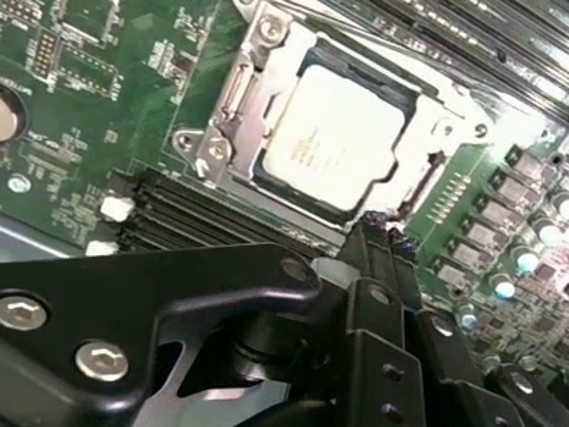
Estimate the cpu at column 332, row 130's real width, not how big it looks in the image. For the cpu at column 332, row 130, the width is 4.3 cm.
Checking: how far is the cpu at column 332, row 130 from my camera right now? The distance from the camera to the cpu at column 332, row 130 is 20.2 cm.
